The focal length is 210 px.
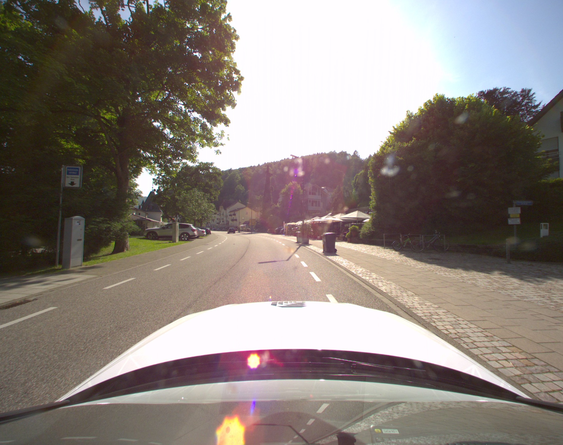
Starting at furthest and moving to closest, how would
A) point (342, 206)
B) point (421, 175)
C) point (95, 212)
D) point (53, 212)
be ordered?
1. point (342, 206)
2. point (421, 175)
3. point (95, 212)
4. point (53, 212)

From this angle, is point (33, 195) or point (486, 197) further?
point (486, 197)

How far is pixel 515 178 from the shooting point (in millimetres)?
11666

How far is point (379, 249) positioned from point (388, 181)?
5.28m

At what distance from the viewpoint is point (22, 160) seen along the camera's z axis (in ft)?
22.2

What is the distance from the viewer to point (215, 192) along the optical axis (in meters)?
58.6

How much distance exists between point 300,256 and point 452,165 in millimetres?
11276

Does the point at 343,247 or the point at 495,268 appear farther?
the point at 343,247

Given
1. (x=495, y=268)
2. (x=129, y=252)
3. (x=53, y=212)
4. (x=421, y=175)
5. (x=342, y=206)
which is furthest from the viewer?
(x=342, y=206)

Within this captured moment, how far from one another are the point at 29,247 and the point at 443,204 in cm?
1902

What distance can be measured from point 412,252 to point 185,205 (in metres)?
25.9

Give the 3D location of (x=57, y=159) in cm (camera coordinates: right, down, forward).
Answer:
(-791, -211, 731)

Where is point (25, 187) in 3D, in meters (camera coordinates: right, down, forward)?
(-8.38, -1.07, 6.79)

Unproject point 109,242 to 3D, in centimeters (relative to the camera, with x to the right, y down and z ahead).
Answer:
(-810, 96, 972)

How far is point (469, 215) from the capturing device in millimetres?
12513

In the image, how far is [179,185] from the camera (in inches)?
2061

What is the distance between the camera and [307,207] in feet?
198

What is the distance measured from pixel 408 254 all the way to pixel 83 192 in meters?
13.7

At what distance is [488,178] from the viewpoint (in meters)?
11.9

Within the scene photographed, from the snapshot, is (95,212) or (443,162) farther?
(443,162)

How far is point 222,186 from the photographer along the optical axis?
59.6m

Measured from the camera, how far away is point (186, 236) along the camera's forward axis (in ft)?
67.0

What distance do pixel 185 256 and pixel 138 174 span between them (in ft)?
30.6
